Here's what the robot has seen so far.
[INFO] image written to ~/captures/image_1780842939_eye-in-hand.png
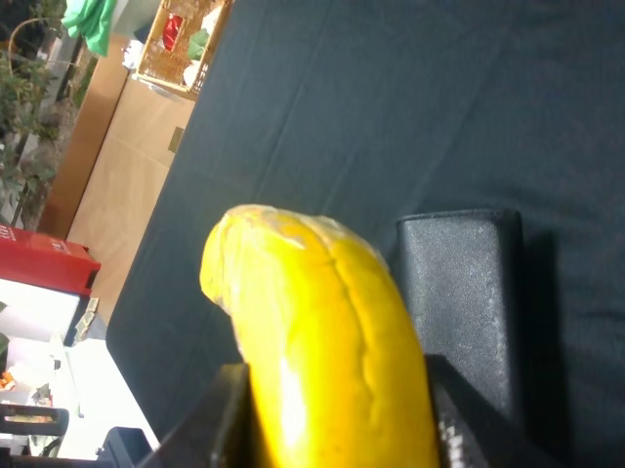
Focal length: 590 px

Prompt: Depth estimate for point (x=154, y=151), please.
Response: 2.85 metres

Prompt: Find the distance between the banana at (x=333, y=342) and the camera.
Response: 0.09 metres

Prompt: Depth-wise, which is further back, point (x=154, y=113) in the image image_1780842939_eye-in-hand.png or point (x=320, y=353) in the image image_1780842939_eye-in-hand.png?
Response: point (x=154, y=113) in the image image_1780842939_eye-in-hand.png

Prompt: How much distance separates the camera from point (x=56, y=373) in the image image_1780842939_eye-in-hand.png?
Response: 1.45 metres

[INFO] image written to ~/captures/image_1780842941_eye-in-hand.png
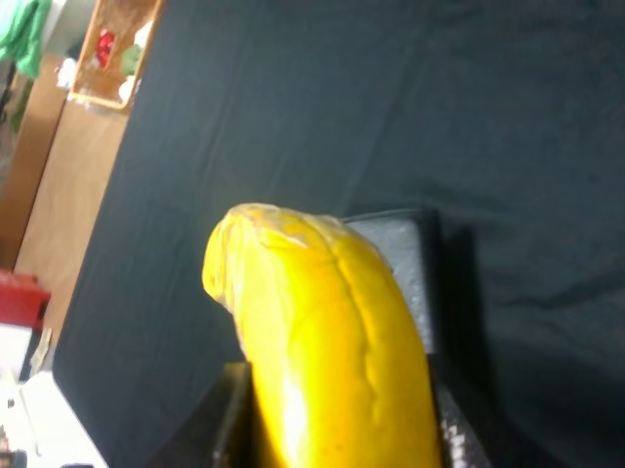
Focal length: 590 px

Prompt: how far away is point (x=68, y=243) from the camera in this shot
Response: 2.86 metres

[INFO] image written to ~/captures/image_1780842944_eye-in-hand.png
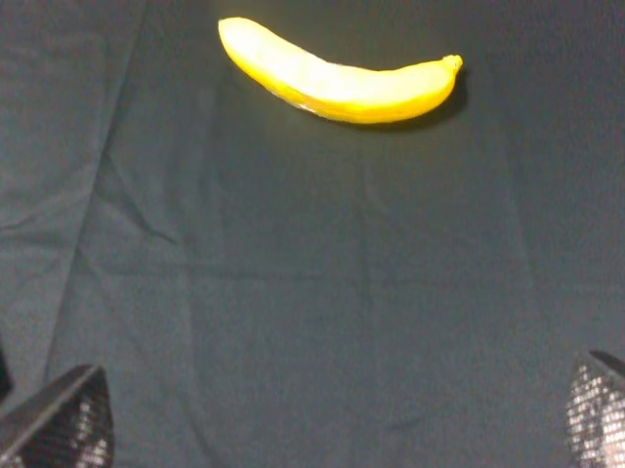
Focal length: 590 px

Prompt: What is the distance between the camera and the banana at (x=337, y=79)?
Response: 0.42 metres

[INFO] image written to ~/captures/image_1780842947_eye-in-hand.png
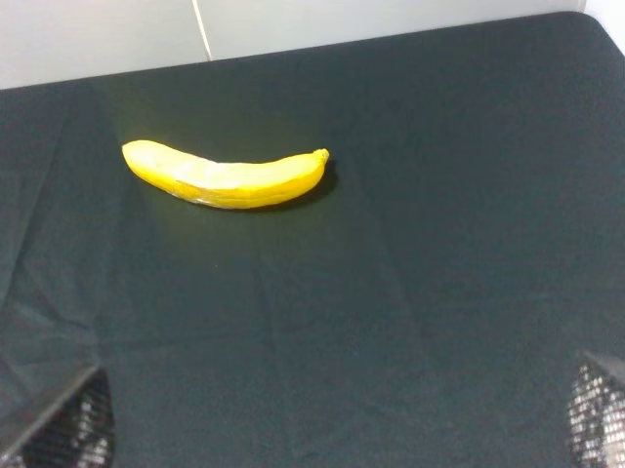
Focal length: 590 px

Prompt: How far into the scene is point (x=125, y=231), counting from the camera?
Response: 0.51 metres

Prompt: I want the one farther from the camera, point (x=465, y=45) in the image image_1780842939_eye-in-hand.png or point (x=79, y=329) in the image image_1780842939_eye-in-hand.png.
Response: point (x=79, y=329) in the image image_1780842939_eye-in-hand.png

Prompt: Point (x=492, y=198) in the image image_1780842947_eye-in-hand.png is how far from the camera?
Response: 0.49 metres

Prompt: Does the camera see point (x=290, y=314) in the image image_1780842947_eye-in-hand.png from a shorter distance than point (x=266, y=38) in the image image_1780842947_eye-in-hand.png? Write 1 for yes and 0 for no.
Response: 1

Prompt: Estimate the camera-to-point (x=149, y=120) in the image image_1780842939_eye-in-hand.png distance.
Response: 3.03 metres

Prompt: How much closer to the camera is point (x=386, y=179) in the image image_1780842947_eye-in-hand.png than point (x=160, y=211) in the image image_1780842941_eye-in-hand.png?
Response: 0.08 metres

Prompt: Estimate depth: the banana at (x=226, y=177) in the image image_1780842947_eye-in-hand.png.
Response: 0.49 metres

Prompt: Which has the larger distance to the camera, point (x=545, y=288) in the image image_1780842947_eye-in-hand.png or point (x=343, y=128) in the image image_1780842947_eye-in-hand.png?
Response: point (x=343, y=128) in the image image_1780842947_eye-in-hand.png

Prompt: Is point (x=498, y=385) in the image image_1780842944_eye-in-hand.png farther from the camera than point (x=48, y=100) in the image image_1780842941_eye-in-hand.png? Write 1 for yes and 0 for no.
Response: 0

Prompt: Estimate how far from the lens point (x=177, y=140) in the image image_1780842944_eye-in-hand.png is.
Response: 0.46 metres

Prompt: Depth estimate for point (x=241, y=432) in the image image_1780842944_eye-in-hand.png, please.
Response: 0.36 metres

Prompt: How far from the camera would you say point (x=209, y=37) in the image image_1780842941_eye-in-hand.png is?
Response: 0.60 metres

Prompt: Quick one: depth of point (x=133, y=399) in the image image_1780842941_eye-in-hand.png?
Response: 0.55 metres

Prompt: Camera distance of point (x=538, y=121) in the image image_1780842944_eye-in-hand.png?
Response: 0.42 metres

